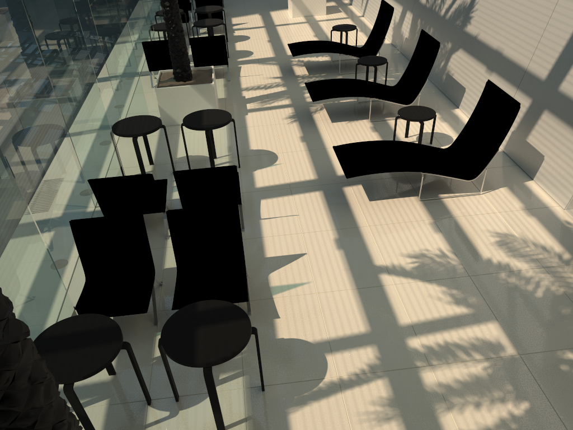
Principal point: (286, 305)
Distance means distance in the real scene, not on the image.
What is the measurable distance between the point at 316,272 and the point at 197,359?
7.43 ft

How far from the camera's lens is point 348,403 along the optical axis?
13.3 ft

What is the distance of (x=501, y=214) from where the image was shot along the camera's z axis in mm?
6032

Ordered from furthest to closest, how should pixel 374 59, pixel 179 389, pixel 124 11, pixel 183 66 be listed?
pixel 374 59
pixel 183 66
pixel 124 11
pixel 179 389

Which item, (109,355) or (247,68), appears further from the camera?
(247,68)

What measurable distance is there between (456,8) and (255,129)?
14.3 ft

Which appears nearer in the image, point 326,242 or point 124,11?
point 326,242

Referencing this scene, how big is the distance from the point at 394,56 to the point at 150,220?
772cm

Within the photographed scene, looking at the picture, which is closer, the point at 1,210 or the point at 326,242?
the point at 1,210

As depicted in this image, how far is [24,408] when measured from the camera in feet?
4.26

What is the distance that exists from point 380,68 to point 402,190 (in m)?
5.22

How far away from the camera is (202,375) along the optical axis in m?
4.34

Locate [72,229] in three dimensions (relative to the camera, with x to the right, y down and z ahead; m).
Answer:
(-2.09, -0.75, 4.76)

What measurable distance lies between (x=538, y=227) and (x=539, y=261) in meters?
0.69

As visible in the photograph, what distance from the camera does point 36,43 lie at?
5.25 m

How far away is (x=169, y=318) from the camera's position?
3.78 m

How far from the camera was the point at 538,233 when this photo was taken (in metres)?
5.70

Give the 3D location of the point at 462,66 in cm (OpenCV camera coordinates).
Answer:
(308, -419, 854)

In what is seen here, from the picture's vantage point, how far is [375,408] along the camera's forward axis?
157 inches

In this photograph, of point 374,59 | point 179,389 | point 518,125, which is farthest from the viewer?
point 374,59

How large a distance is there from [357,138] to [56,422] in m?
7.36

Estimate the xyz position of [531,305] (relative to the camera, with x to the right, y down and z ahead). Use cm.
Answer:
(241, 0, 481)

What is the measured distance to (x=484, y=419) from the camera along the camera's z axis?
3871mm
